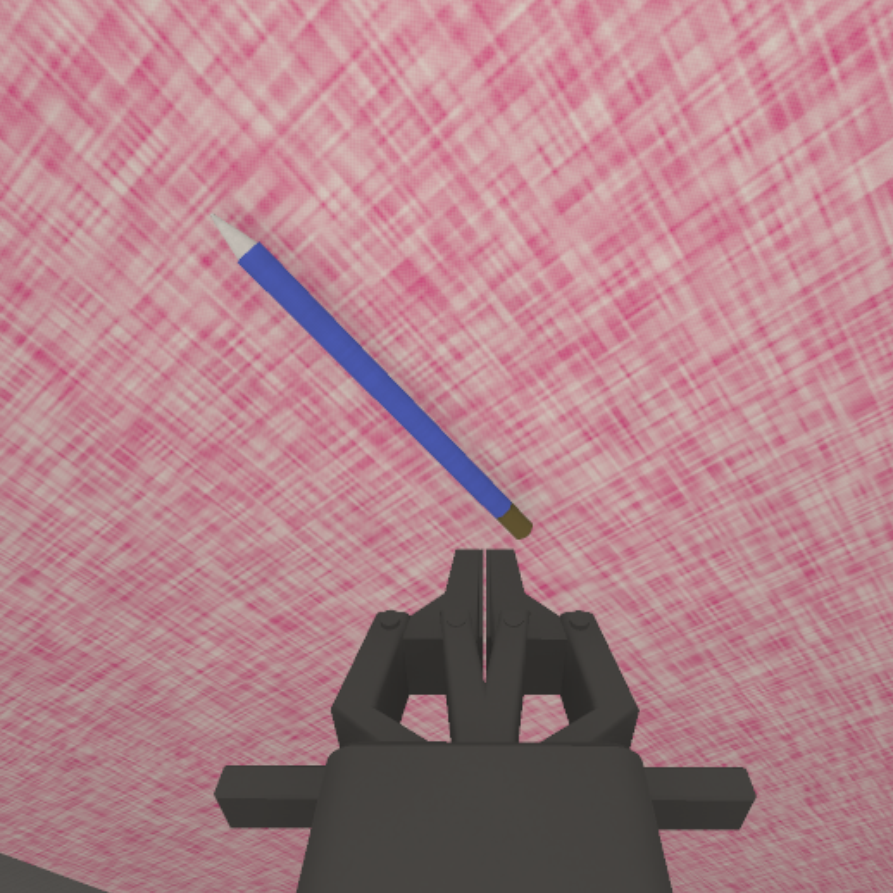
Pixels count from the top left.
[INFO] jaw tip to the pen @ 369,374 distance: 0.074 m.
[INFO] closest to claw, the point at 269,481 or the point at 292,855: The point at 269,481.
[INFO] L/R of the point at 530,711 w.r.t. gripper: Right.
